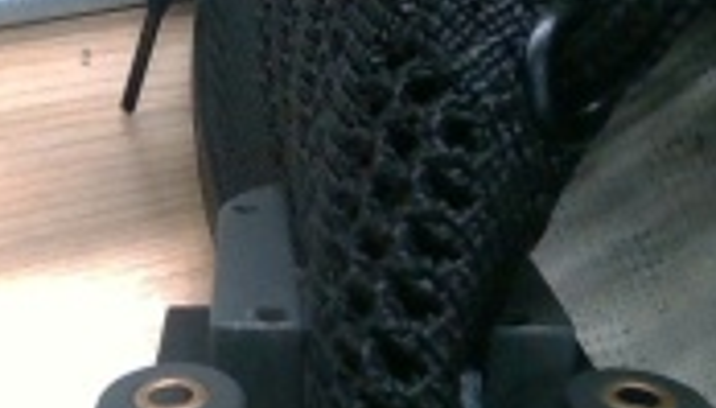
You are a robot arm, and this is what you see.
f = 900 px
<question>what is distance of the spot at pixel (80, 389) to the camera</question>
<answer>approx. 0.135 meters</answer>
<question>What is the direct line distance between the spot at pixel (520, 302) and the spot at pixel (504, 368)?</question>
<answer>approx. 0.008 meters</answer>
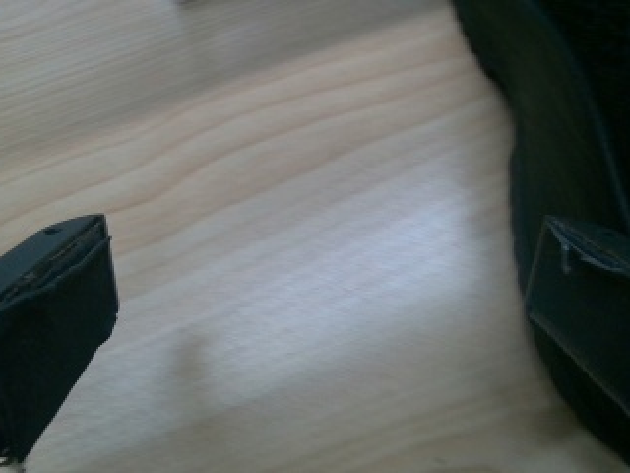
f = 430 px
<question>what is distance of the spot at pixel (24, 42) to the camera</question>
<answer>approx. 0.173 meters</answer>
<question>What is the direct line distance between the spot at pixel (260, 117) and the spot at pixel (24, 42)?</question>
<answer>approx. 0.111 meters</answer>
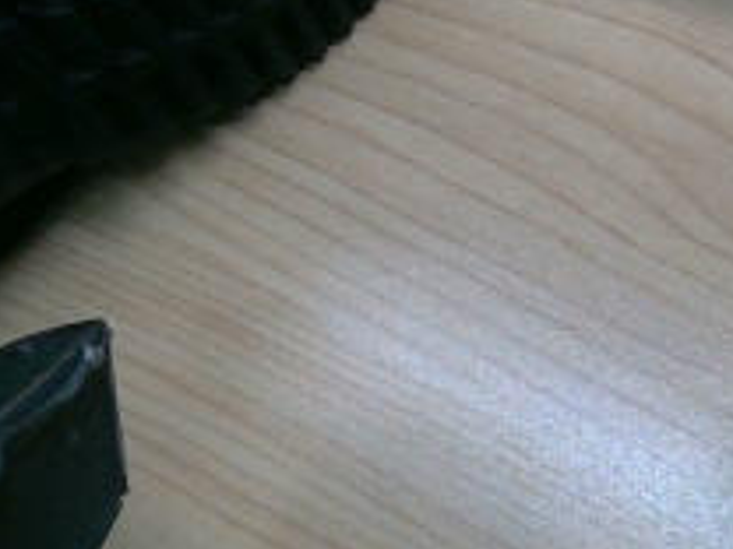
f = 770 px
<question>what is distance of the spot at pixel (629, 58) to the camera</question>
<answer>approx. 0.149 meters</answer>
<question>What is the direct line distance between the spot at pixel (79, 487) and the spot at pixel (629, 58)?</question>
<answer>approx. 0.125 meters</answer>
